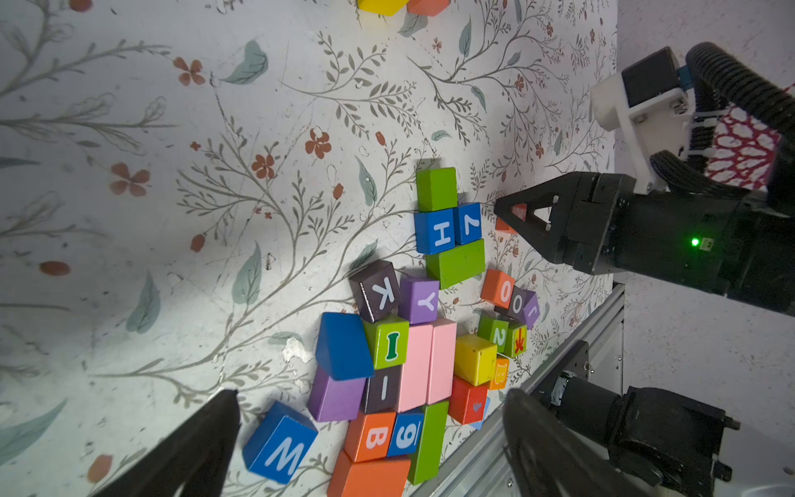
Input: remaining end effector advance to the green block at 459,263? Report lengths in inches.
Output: 5.7
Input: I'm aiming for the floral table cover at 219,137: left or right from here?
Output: left
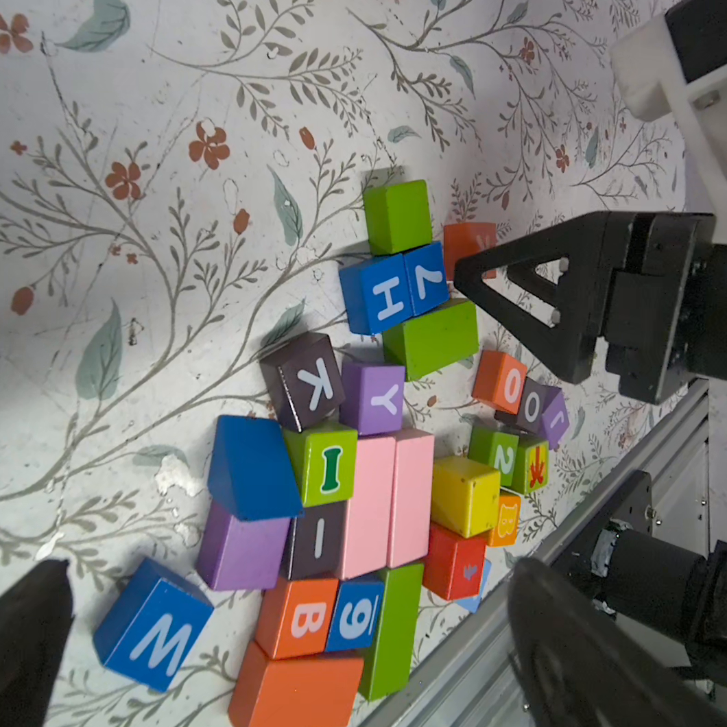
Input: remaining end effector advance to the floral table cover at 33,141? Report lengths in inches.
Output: 3.7
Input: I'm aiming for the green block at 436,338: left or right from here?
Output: right
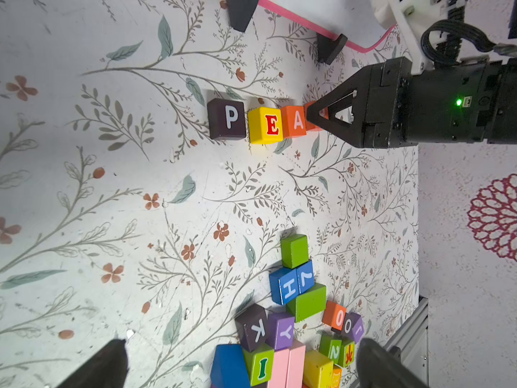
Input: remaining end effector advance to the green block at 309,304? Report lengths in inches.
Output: 6.0
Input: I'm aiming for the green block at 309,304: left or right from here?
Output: right
